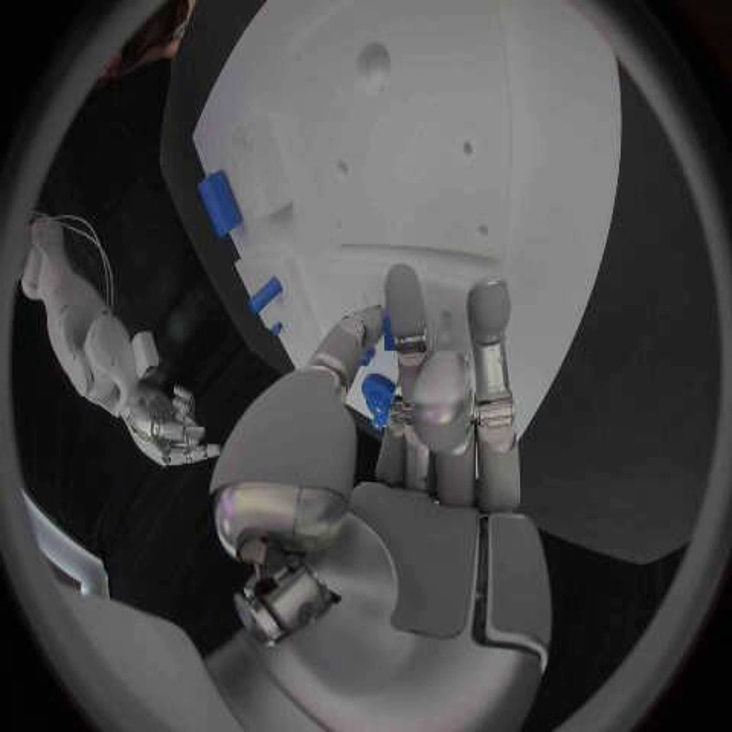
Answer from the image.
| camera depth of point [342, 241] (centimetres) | 13.2 |
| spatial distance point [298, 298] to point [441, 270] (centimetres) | 15.2 |
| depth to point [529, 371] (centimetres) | 11.2 |
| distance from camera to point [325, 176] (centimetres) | 11.1 |
